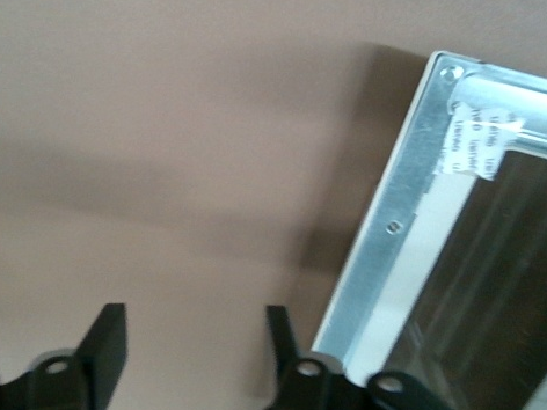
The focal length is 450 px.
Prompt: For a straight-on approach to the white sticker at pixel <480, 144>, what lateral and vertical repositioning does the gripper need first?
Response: right by 125 millimetres; up by 57 millimetres

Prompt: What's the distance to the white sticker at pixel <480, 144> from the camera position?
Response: 204 millimetres

